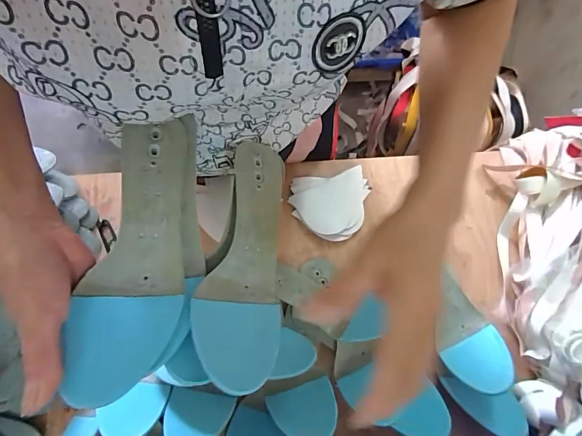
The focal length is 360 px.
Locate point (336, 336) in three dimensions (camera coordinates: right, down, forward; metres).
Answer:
(0.059, 0.154, 0.465)

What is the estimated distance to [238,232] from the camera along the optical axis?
335mm

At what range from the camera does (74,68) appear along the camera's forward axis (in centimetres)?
20.1

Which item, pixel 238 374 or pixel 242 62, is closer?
pixel 242 62

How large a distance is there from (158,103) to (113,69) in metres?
0.031

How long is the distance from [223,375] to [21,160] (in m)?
0.230

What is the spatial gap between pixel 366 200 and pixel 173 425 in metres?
0.415

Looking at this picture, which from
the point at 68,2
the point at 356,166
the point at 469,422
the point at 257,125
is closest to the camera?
the point at 68,2

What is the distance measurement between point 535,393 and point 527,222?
0.788 ft

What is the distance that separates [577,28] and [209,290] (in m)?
1.260

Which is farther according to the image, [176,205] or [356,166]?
[356,166]

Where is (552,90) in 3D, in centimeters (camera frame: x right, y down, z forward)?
(81.6, -39.8, 110.6)

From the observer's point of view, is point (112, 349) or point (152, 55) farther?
point (112, 349)

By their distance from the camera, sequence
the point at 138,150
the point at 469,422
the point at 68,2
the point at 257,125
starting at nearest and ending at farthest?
the point at 68,2
the point at 138,150
the point at 257,125
the point at 469,422

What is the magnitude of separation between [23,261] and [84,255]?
0.055m

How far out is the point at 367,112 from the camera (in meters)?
1.411

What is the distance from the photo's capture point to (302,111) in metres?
0.376

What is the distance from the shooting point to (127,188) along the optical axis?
303 mm

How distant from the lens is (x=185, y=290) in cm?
31.1

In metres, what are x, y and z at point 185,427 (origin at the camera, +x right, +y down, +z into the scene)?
(-0.117, 0.234, 0.401)

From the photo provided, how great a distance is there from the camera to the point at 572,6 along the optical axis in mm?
1007

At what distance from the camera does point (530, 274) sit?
0.507 m

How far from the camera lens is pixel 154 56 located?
197 millimetres
